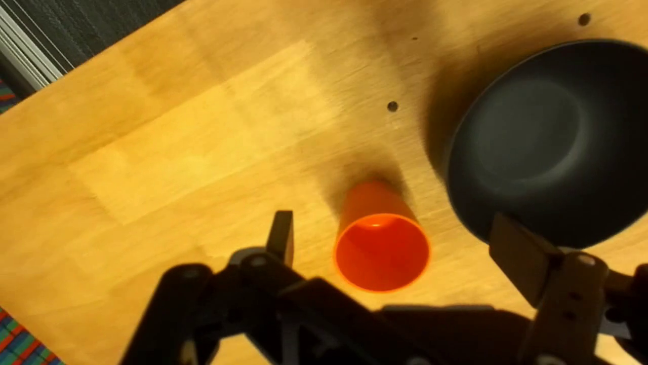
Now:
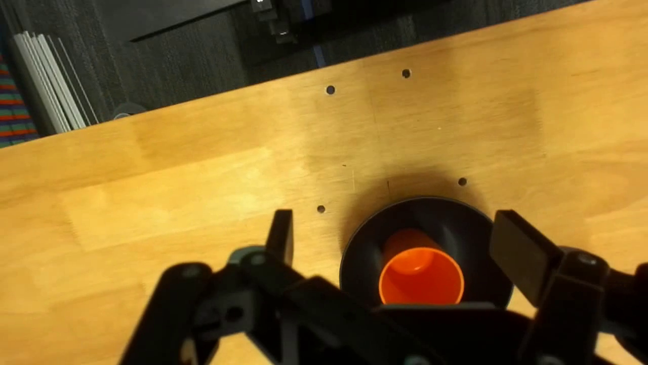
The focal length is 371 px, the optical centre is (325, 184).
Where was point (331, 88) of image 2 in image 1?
out of view
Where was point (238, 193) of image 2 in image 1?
[282, 113]
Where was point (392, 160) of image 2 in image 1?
[480, 13]
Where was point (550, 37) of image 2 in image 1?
out of view
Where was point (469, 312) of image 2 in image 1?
on the gripper
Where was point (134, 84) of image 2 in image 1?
[112, 33]
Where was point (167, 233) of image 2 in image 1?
[209, 183]
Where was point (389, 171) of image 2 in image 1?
[478, 30]
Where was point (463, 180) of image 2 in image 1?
[586, 17]
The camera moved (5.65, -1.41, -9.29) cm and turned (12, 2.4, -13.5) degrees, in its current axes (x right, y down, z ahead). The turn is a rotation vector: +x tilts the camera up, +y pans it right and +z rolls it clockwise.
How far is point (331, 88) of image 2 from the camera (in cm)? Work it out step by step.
Same point in image 1: out of view, so can't triangulate
Estimated depth ≈ 39.8 cm
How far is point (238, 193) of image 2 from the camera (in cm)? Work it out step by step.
Same point in image 1: (282, 113)
Lens distortion: small
Without the rotation = (282, 113) rotated by (-12, -2.4, 13.5) degrees = (276, 181)
Shift in x = 276 - 238 = 38 px
Pixels from centre = 276 - 325 = -49 px
Depth = (focal length · move right - pixels from centre · move ahead) / shift = (371 · 5.65 - (-49) · (-9.29)) / 38 = (2096.15 - 455.21) / 38 = 1640.94 / 38 = 43.2 cm
